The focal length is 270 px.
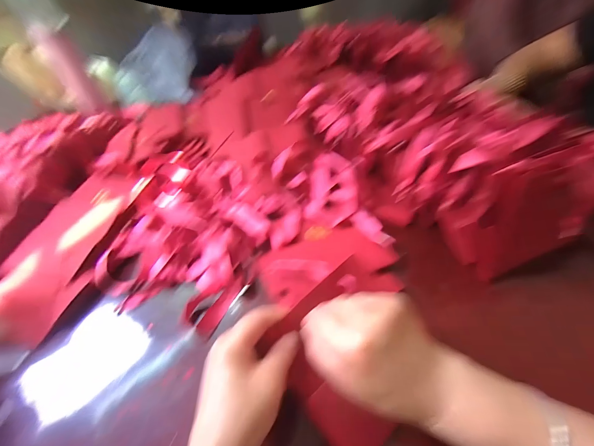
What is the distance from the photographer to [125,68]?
2.629 feet

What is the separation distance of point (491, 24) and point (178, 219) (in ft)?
4.131

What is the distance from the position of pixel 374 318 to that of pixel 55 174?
62.9 centimetres

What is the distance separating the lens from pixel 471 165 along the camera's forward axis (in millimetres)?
290

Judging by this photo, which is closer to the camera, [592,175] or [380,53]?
[592,175]

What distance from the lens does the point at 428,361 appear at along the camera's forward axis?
189mm

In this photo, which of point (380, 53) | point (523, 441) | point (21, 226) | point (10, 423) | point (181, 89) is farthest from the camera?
point (181, 89)

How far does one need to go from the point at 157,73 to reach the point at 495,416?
3.426ft

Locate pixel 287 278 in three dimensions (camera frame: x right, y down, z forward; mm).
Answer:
(-12, 67, 323)

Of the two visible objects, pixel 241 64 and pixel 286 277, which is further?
pixel 241 64

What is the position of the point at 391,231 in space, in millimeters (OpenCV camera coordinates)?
(137, 12, 389)

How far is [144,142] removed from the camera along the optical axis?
52.3 cm

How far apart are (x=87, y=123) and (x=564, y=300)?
0.928 meters

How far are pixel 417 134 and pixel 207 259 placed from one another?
335 mm

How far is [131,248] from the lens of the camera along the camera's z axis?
0.404 m

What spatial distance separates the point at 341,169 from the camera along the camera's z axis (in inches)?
16.72

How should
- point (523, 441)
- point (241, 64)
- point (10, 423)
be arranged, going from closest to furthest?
point (523, 441), point (10, 423), point (241, 64)

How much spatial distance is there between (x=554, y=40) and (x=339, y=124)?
605 mm

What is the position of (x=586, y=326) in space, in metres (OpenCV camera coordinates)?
(0.318, 0.113, 0.293)

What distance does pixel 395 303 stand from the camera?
19.0cm

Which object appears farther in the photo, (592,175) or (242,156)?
(242,156)

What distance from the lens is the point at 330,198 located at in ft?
1.368

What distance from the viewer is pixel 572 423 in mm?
174
